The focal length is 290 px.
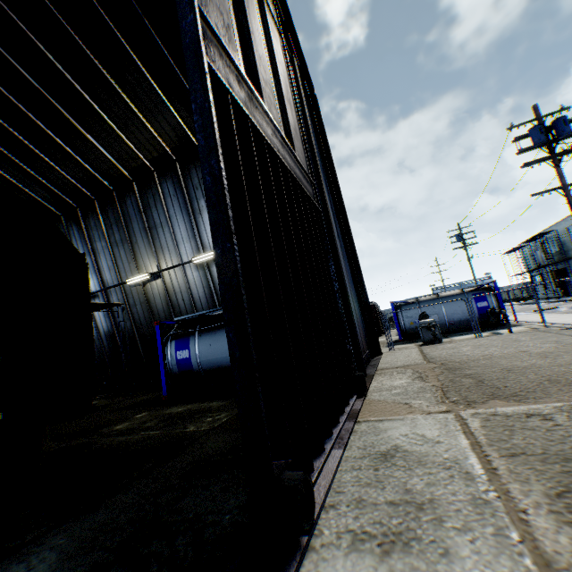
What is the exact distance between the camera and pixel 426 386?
585 cm

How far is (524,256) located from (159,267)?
5777 centimetres

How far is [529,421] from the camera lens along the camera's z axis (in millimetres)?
3463

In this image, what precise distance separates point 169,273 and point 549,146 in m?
18.6

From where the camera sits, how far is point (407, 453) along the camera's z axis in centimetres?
325

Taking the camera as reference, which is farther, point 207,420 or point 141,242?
point 141,242

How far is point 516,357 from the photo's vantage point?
6949 mm

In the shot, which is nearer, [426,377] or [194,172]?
[426,377]

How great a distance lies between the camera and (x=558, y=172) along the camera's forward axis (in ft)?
40.2

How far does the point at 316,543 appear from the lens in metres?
2.14

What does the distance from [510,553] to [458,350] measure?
28.7 feet

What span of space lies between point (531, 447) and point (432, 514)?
1.51m

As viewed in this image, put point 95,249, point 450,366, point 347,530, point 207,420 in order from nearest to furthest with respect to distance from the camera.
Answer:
1. point 347,530
2. point 207,420
3. point 450,366
4. point 95,249

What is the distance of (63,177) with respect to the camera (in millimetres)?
14945

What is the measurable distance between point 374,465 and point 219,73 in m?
4.67

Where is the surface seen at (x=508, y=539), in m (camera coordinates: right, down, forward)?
(1.46, 1.65, 1.87)

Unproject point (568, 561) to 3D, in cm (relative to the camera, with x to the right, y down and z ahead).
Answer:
(162, 158, 164)

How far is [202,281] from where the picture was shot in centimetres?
1459

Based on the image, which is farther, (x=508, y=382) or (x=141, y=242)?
(x=141, y=242)

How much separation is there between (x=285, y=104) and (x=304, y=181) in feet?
5.87

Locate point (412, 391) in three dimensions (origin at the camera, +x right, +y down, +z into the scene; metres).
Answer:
(2.50, 2.10, 5.66)

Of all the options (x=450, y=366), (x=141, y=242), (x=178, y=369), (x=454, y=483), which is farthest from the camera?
(x=141, y=242)

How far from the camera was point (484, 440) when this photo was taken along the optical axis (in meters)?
3.21
